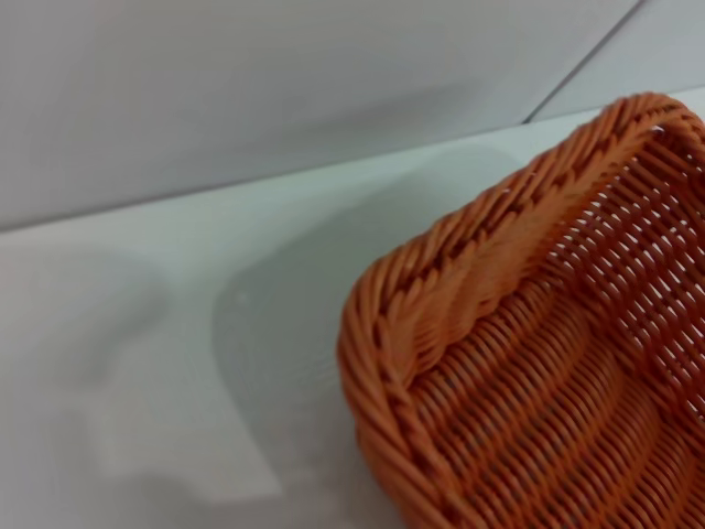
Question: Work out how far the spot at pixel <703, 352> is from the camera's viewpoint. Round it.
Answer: 33 cm

